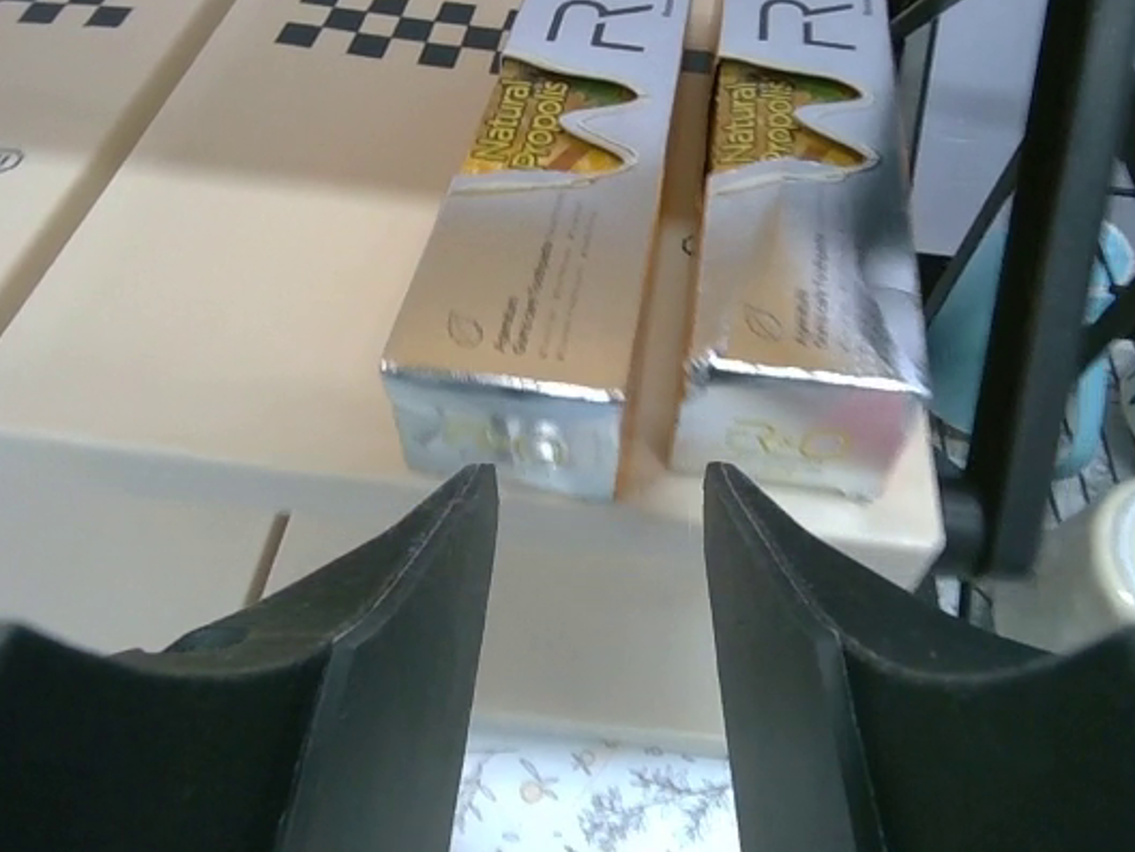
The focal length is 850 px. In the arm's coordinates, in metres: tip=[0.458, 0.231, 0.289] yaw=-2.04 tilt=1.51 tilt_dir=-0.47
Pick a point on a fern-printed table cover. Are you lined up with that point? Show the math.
Fern-printed table cover: pixel (550, 808)
Where the gripper would land, going straight down: (593, 786)
Offset right in the picture ≈ -0.018 m
Offset up in the picture ≈ -0.009 m
Picture right, in the arm's axes = (cos(yaw), sin(yaw)) = (cos(-2.04), sin(-2.04)) = (-0.452, -0.892)
Picture up, in the arm's axes = (-sin(yaw), cos(yaw)) = (0.892, -0.452)
Move = offset right · picture right + offset up · picture up = -0.018 · (-0.452, -0.892) + (-0.009) · (0.892, -0.452) = (0.000, 0.020) m
Goal = tip + move = (0.458, 0.231) + (0.000, 0.020) = (0.458, 0.251) m
Length of the move = √(0.000² + 0.020²) = 0.02000 m
Lined up (within 0.02 m)? 0.02000 ≥ 0.02, so no
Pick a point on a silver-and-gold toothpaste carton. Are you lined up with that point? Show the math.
Silver-and-gold toothpaste carton: pixel (507, 361)
Where the gripper would land, going straight down: (593, 786)
Offset right in the picture ≈ -0.017 m
Offset up in the picture ≈ 0.024 m
Picture right, in the arm's axes = (cos(yaw), sin(yaw)) = (cos(-2.04), sin(-2.04)) = (-0.452, -0.892)
Picture up, in the arm's axes = (-sin(yaw), cos(yaw)) = (0.892, -0.452)
Move = offset right · picture right + offset up · picture up = -0.017 · (-0.452, -0.892) + 0.024 · (0.892, -0.452) = (0.029, 0.004) m
Goal = tip + move = (0.458, 0.231) + (0.029, 0.004) = (0.487, 0.235) m
Length of the move = √(0.029² + 0.004²) = 0.029 m
Lined up (within 0.02 m)? 0.029 ≥ 0.02, so no
